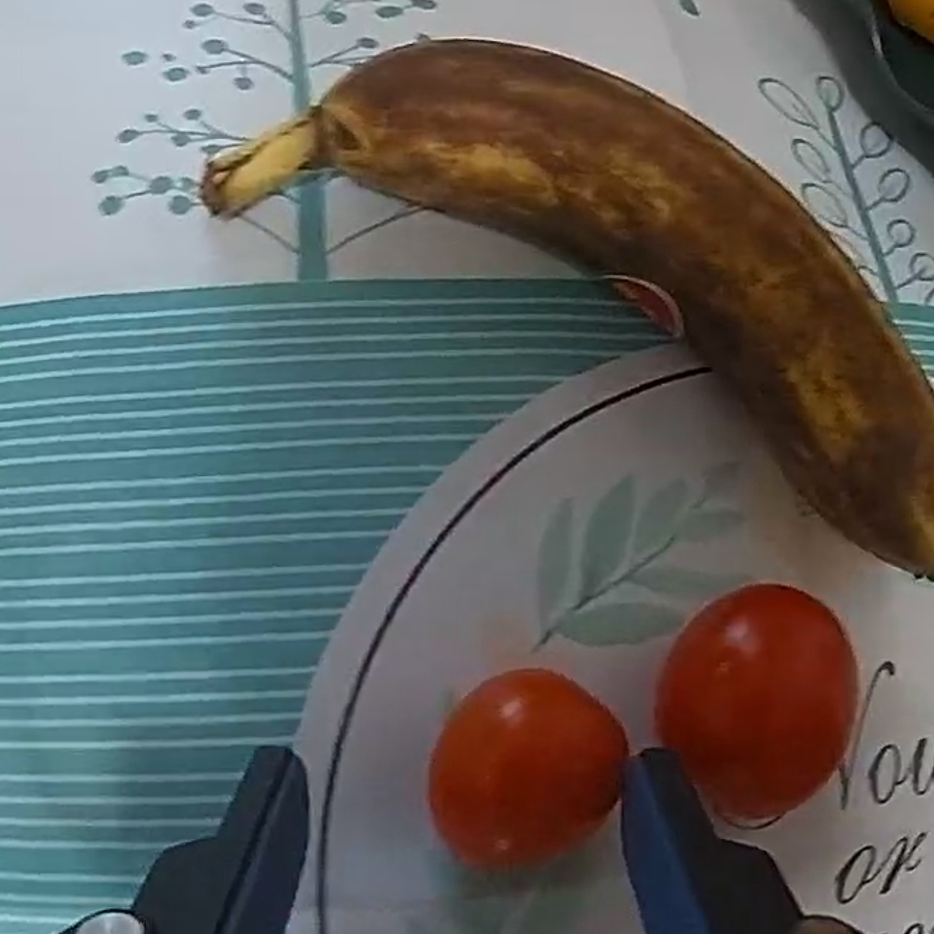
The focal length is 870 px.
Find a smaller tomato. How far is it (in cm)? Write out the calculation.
Location: (526, 764)
Endpoints: (501, 870), (549, 670)
Size in pixels = sqrt((549 - 501)^2 + (870 - 670)^2) = 206 px
Physical size ≈ 3.1 cm
Distance = focal length * physical size / size in pixels = 870 * 3.1 / 206 = 13.1 cm
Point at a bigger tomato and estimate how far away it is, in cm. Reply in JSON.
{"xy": [757, 679], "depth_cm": 12.4}
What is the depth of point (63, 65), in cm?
16.6
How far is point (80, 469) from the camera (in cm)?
14.5
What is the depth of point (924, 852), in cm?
14.6
